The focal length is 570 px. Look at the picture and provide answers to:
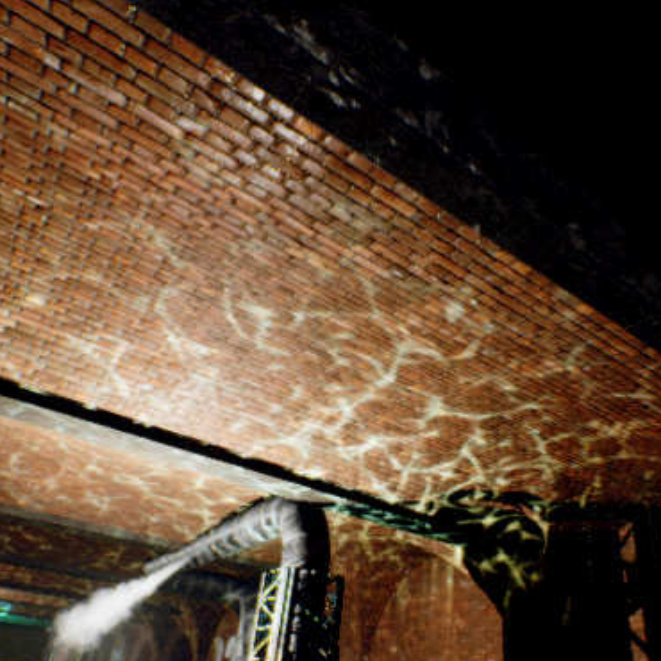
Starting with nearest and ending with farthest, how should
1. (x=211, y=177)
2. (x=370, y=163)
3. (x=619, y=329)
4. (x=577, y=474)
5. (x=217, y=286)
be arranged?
(x=370, y=163)
(x=211, y=177)
(x=619, y=329)
(x=217, y=286)
(x=577, y=474)

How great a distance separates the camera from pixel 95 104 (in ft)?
11.0

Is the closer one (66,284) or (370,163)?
(370,163)

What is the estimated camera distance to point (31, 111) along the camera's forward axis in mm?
3555

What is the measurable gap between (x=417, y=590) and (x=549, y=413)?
23.3 ft

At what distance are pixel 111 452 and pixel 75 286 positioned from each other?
3.79 meters

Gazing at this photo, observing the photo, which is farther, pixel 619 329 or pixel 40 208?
pixel 40 208

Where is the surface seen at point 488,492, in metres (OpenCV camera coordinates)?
(2.15, 2.19, 7.33)

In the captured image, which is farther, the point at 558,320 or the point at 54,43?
the point at 558,320

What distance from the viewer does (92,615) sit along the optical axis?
20.2m

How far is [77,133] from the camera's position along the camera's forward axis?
11.9ft

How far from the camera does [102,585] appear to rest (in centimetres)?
1768

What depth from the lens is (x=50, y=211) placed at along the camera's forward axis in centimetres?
430

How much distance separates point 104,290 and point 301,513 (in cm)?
381

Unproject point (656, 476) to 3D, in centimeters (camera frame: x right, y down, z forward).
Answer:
(406, 180, 657)

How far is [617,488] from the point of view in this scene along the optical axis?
278 inches

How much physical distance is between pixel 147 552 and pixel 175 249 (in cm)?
1124

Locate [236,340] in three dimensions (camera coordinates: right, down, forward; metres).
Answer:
(-0.82, 0.12, 5.30)

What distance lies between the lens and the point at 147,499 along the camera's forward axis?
9.57 meters

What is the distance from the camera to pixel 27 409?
599cm

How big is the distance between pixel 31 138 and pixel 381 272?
2.26 meters

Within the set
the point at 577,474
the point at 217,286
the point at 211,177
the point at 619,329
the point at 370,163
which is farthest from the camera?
the point at 577,474

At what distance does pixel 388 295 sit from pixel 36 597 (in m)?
22.7
